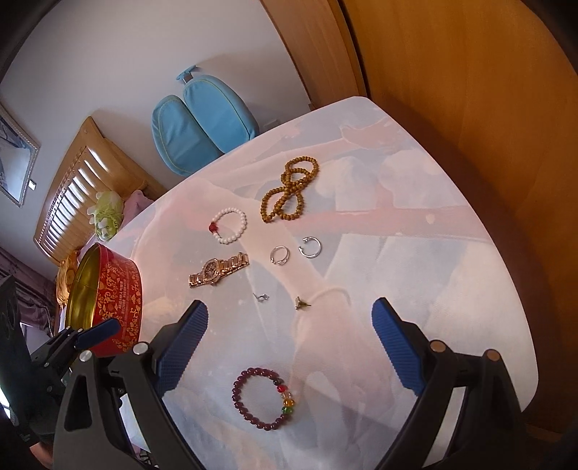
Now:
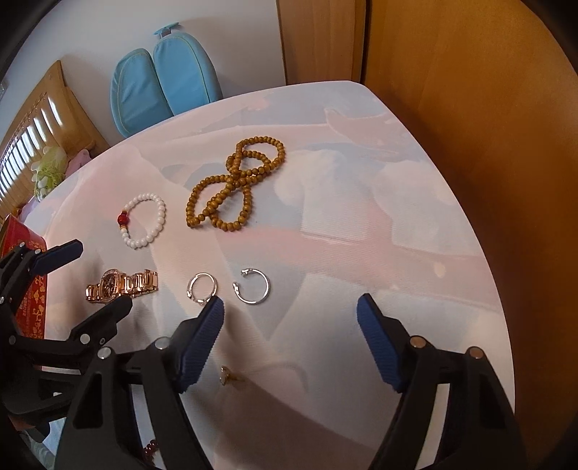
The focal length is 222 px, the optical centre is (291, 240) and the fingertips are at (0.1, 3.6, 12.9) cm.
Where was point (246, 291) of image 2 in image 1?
[307, 250]
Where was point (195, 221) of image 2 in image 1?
[269, 218]
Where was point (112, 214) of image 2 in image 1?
[201, 226]
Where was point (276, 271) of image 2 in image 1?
[324, 236]
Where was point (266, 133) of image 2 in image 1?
[302, 153]
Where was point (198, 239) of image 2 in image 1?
[273, 228]
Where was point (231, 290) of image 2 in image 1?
[297, 252]
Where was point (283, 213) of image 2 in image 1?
[323, 203]
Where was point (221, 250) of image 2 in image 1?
[288, 231]
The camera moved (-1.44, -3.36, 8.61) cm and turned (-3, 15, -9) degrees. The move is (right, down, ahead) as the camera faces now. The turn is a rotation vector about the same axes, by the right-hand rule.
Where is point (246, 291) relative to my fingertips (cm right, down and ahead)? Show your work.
Same point in image 1: (307, 250)
Lens distortion: small
With the camera's turn undone = (307, 250) rotated by (3, -15, 9) degrees = (248, 236)
Disparity in y = 236 - 291 = -55 px
Pixels from centre = 236 - 240 = -4 px
Depth = (focal length * move down - pixels from centre * move ahead) / disparity = (222 * (-3.36) - (-4) * 8.61) / (-55) = (-745.92 - (-34.44)) / (-55) = -711.48 / (-55) = 12.9 cm
Right of the camera: about -2.7 cm
Down from the camera: about 3.1 cm
From the fingertips = (right, down, depth) - fingertips = (-2.7, 3.1, 12.9) - (0.1, 3.6, 12.9) = (-2.8, -0.5, 0.0) cm
Would the fingertips close on that exact spot? maybe
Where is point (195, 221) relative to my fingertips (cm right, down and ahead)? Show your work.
Same point in image 1: (269, 218)
Lens distortion: small
With the camera's turn undone = (269, 218) rotated by (3, -15, 9) degrees = (212, 196)
Disparity in y = 196 - 221 = -25 px
Pixels from centre = 196 - 240 = -44 px
Depth = (focal length * move down - pixels from centre * move ahead) / disparity = (222 * (-3.36) - (-44) * 8.61) / (-25) = (-745.92 - (-378.84)) / (-25) = -367.08 / (-25) = 14.7 cm
Right of the camera: about -6.8 cm
Down from the camera: about -1.3 cm
From the fingertips = (right, down, depth) - fingertips = (-6.8, -1.3, 14.7) - (0.1, 3.6, 12.9) = (-6.9, -4.9, 1.8) cm
Would the fingertips close on that exact spot? no
